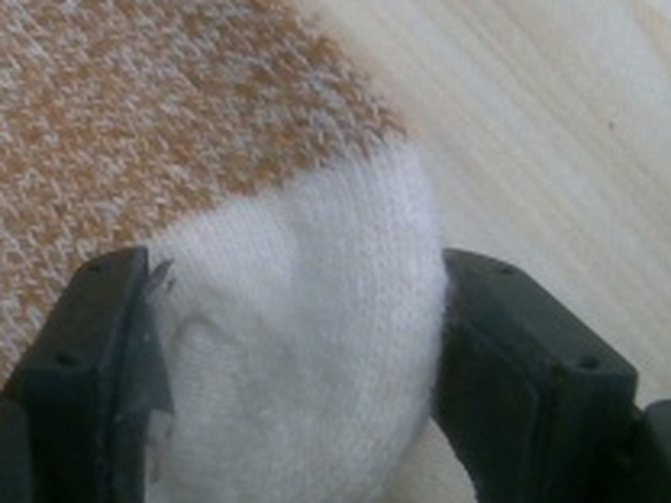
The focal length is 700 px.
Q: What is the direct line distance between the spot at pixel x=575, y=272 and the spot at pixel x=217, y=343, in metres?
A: 0.073 metres.
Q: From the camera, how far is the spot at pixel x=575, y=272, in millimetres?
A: 136 millimetres.
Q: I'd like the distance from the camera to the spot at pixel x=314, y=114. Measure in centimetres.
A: 11.0 centimetres.
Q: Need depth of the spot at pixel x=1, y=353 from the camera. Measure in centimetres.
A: 9.9 centimetres.
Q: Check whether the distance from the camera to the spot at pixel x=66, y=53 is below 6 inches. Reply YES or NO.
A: YES.
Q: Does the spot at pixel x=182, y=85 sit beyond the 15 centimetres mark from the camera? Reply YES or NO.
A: NO.
